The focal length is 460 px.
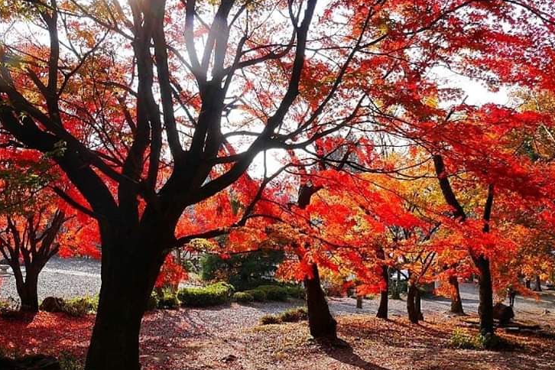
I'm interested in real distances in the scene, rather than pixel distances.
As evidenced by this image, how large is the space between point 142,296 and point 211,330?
10497 mm

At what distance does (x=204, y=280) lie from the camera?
95.7 feet

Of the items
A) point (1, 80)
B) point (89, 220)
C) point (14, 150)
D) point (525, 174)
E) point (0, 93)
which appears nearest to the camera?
point (1, 80)

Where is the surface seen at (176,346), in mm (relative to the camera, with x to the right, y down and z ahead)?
(-2765, 4473, 12773)

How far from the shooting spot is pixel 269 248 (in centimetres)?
919

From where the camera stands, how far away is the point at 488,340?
446 inches

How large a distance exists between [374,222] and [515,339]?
577cm

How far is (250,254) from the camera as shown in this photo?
2771 centimetres

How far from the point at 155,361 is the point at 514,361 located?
773 cm

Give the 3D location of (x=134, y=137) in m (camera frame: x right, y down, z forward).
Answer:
(-2.17, -0.72, 7.09)

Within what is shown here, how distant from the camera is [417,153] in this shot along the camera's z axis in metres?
13.2

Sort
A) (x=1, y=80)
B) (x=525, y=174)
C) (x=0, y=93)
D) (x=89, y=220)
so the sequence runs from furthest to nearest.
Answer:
(x=89, y=220), (x=525, y=174), (x=0, y=93), (x=1, y=80)

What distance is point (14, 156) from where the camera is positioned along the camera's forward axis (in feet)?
30.8

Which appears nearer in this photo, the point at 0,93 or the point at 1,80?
the point at 1,80

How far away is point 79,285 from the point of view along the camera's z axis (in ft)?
92.6

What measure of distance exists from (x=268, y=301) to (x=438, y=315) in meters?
9.41

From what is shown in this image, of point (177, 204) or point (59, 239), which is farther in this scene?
point (59, 239)

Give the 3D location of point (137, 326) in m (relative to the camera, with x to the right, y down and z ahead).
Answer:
(-1.95, 1.98, 6.50)

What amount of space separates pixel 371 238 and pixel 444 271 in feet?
18.6

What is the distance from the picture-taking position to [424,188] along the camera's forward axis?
49.3 ft

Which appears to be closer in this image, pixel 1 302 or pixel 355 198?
pixel 355 198

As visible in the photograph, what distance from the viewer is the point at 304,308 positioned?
64.1 ft

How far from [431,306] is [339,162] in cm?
2400
